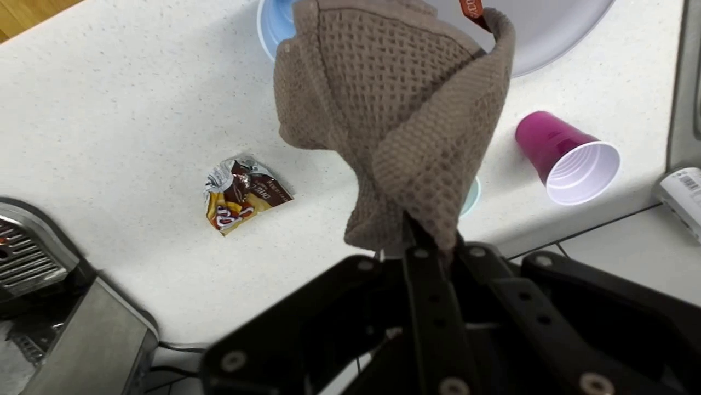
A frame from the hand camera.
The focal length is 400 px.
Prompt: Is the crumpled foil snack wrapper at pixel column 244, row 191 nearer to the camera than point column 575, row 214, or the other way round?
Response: The crumpled foil snack wrapper at pixel column 244, row 191.

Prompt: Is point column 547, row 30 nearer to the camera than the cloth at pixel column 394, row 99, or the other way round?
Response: The cloth at pixel column 394, row 99.

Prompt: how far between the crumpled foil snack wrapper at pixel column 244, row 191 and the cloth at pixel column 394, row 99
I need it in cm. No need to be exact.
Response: Approx. 39 centimetres.

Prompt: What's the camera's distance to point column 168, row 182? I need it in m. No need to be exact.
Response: Approx. 0.54 metres.

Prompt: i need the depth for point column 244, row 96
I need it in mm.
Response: Approx. 485 millimetres.

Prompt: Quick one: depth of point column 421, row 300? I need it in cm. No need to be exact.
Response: Approx. 9 centimetres.

